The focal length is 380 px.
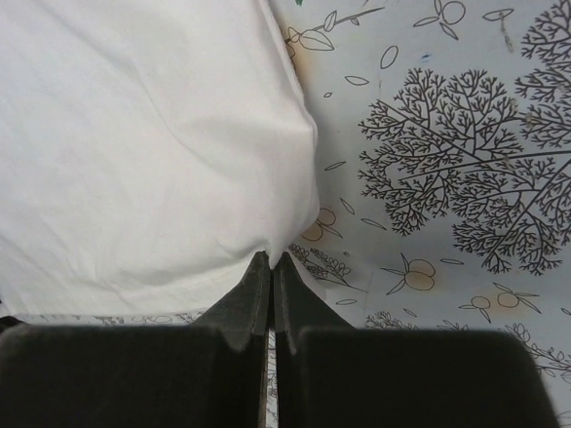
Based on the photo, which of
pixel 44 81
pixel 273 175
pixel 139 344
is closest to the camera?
pixel 139 344

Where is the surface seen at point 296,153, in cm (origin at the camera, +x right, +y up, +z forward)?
(0.4, 2.2, 13.8)

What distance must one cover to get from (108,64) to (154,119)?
0.100ft

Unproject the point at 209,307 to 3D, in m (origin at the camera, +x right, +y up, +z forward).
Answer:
(-0.044, -0.054, 0.219)

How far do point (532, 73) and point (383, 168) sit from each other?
1.96 inches

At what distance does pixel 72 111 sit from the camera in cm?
19.3

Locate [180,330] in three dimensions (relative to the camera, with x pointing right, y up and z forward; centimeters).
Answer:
(-0.9, -1.0, 3.4)

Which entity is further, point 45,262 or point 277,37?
point 45,262

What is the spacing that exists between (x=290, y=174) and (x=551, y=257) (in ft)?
0.296

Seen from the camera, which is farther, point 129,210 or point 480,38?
point 129,210

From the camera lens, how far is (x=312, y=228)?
16.1cm

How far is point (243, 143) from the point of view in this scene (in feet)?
0.488

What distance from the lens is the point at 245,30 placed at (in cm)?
12.7

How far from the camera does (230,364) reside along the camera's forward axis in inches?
1.69

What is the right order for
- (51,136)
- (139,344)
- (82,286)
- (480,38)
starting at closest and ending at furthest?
1. (139,344)
2. (480,38)
3. (51,136)
4. (82,286)

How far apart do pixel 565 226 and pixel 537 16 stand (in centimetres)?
6.1

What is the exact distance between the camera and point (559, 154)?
0.353 feet

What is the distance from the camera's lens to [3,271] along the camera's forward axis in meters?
0.343

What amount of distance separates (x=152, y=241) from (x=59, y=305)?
17.6 cm

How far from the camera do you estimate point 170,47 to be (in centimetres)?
14.4

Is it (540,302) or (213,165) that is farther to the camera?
(213,165)

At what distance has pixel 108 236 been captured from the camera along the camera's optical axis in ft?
0.756

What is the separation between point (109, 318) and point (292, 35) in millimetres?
253
